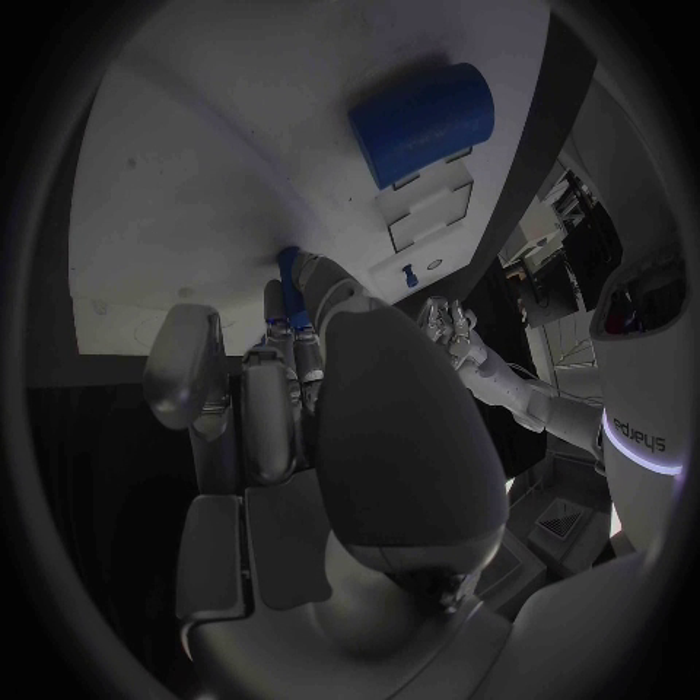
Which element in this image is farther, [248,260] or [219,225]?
[248,260]

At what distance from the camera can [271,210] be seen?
0.308ft

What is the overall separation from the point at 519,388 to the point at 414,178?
1.696 feet

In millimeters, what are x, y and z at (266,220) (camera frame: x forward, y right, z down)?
(98, -46, -59)

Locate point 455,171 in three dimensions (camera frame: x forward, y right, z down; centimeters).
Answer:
(9.4, 7.1, -9.1)

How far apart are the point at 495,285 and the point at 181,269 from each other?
1.60 m

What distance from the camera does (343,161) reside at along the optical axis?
8.4cm

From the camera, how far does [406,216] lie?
11.7 centimetres

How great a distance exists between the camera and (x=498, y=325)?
1101mm

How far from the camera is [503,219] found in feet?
0.62

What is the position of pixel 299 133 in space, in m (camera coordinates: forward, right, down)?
(0.064, -0.020, -0.075)

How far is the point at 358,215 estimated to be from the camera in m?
0.13

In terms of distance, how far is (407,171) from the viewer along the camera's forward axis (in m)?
0.07

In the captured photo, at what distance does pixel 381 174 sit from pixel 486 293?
4.772 feet

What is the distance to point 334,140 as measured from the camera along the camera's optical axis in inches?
2.86

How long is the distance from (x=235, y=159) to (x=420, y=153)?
7.8cm

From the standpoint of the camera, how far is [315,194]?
10.0 cm

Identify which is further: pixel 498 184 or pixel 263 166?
pixel 498 184

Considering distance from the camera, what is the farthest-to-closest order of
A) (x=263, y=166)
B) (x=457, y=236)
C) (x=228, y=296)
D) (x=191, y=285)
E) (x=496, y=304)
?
(x=496, y=304) → (x=457, y=236) → (x=228, y=296) → (x=191, y=285) → (x=263, y=166)

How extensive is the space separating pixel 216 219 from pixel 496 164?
201 millimetres

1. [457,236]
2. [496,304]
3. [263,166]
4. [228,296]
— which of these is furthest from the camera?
[496,304]

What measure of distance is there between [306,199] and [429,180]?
0.08 metres

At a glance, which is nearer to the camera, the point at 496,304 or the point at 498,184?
the point at 498,184
